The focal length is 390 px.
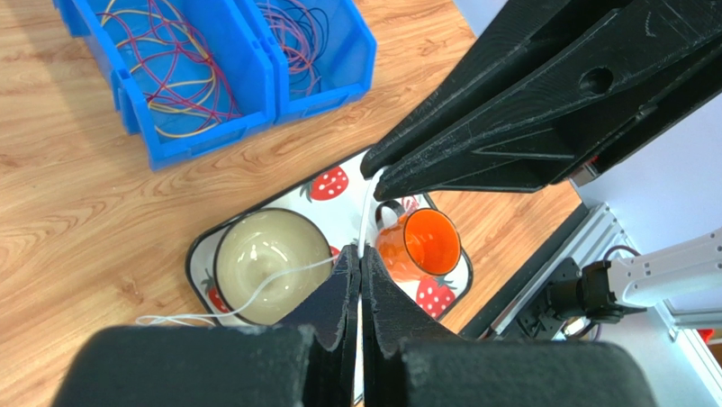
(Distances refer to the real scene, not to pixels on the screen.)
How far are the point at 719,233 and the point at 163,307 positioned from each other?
617 mm

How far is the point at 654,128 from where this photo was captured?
0.453 feet

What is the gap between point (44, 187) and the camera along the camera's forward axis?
40.2cm

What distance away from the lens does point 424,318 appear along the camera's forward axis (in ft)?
0.266

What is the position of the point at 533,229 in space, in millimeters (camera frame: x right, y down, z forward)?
(320, 48, 717)

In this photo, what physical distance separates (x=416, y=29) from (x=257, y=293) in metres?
0.580

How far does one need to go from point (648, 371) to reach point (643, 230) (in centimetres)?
27.9

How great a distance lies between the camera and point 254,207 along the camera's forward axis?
0.480 metres

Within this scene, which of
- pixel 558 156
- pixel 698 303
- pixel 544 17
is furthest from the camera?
pixel 698 303

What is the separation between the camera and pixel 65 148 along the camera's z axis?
16.60 inches

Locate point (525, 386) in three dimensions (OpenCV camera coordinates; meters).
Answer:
(0.013, 0.014, 0.030)

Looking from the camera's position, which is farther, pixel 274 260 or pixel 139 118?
pixel 274 260

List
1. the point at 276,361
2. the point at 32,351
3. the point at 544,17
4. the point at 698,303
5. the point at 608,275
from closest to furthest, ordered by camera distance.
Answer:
the point at 276,361 < the point at 544,17 < the point at 32,351 < the point at 608,275 < the point at 698,303

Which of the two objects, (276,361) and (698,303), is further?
(698,303)

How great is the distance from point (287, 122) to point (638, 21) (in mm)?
462

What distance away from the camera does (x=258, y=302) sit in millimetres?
442

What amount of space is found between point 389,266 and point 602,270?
32.2 centimetres

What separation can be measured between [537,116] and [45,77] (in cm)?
52.7

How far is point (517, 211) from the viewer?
712 mm

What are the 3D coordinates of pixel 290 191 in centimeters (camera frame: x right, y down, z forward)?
(-9.2, -1.6, 50.6)

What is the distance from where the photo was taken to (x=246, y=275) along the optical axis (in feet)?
1.469

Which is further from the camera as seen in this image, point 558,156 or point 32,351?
point 32,351

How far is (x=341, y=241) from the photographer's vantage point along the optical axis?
1.743ft
